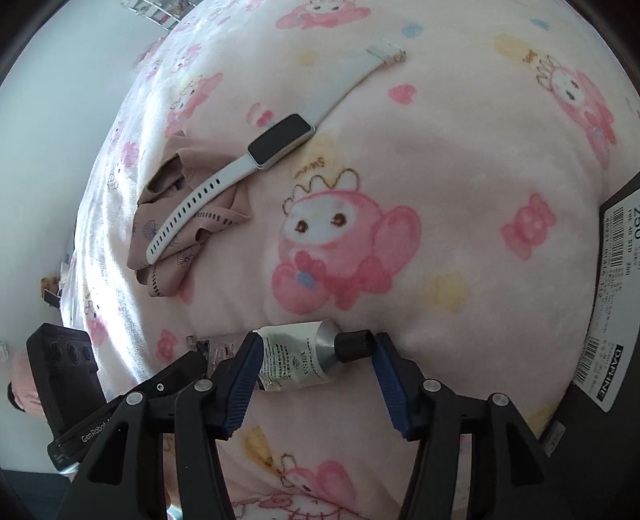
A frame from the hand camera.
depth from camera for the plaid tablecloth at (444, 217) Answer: Can't see any plaid tablecloth.
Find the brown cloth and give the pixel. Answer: (176, 240)
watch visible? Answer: Yep.
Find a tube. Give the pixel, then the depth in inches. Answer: (298, 358), 4.5 inches
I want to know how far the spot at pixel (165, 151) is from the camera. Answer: Approx. 6.1 inches.
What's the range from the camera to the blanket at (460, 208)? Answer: Approx. 3.6 inches.
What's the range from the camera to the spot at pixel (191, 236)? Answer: Approx. 5.7 inches.
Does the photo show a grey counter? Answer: Nope.
